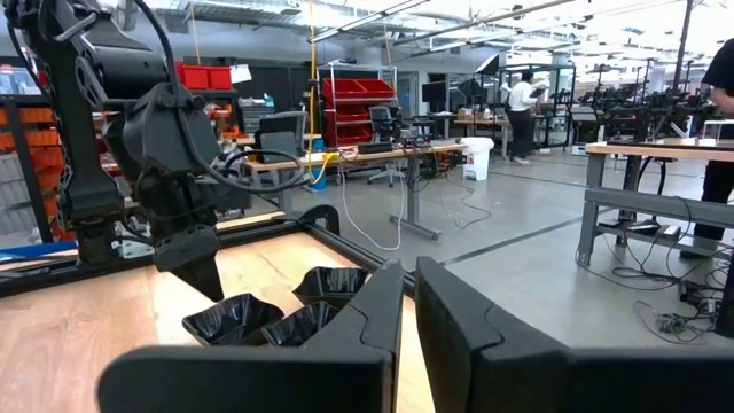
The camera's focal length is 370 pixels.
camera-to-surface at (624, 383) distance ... 0.04 meters
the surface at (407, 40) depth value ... 5.17 meters
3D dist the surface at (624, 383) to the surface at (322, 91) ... 4.87 meters
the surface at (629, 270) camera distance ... 2.36 meters
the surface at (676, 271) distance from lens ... 2.29 meters
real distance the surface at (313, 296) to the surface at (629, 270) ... 2.59 meters
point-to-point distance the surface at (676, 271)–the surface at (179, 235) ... 2.88 meters
